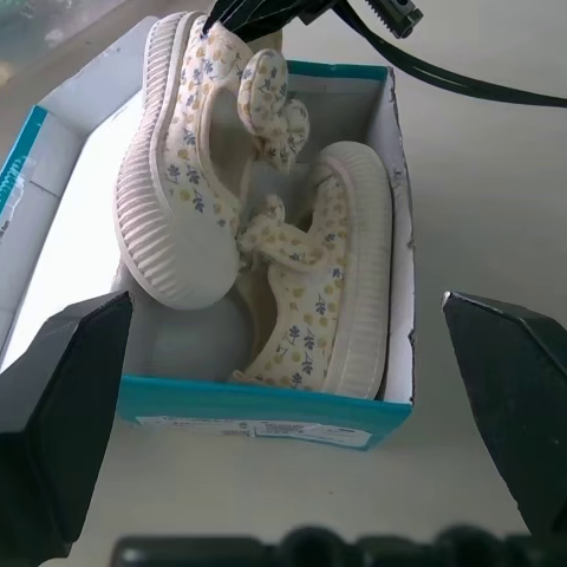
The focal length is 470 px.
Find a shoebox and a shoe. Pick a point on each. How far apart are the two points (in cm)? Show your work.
Shoebox: pixel (40, 253), depth: about 27.4 cm
Shoe: pixel (219, 112), depth: about 20.5 cm
Difference across the image: about 12.5 cm
Depth difference = 27.4 - 20.5 = 6.9 cm
Total distance = sqrt(difference across the image^2 + depth difference^2) = sqrt(12.5^2 + 6.9^2) = 14.3 cm
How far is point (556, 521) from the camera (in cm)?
6.6
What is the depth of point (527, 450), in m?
0.07
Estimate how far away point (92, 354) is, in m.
0.08
